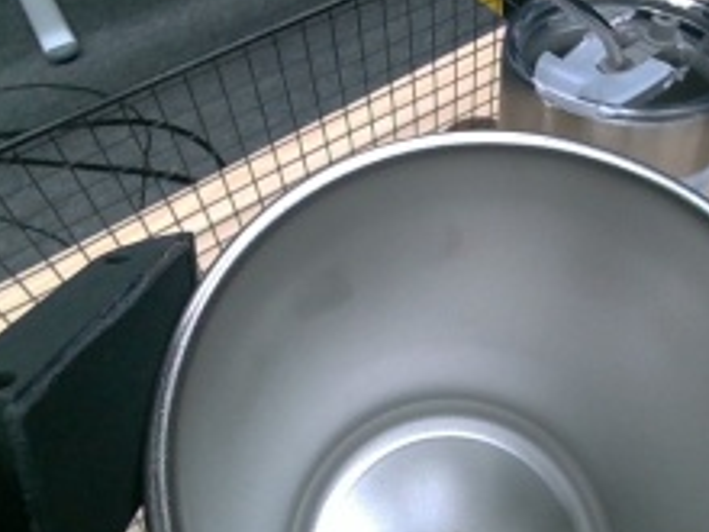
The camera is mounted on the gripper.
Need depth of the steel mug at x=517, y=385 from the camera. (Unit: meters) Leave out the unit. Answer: 0.121
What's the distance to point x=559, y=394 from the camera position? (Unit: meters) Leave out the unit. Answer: 0.118
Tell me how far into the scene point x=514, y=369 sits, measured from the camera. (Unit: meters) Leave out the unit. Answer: 0.120
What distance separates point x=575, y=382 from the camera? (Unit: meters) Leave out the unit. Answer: 0.114
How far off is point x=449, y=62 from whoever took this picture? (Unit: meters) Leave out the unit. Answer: 0.493
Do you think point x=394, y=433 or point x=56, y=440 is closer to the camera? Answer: point x=56, y=440
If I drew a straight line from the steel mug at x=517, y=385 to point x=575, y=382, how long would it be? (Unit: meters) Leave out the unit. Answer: 0.011
